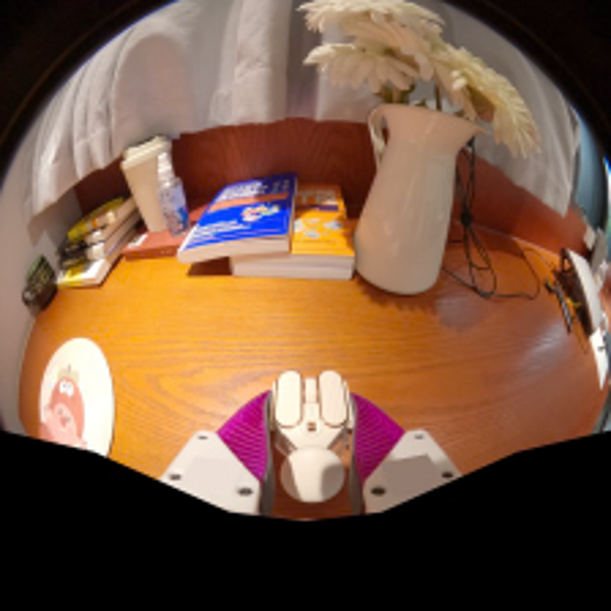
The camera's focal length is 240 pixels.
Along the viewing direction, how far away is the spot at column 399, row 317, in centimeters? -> Roughly 25.8 centimeters.
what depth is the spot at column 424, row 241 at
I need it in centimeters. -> It's about 23.0 centimeters away.
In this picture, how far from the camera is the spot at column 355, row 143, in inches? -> I'd say 13.4 inches.
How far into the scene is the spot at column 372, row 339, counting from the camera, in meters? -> It's about 0.239 meters away.
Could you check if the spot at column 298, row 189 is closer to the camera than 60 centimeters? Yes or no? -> Yes
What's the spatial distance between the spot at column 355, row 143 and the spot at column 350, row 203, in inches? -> My estimate is 4.8 inches.
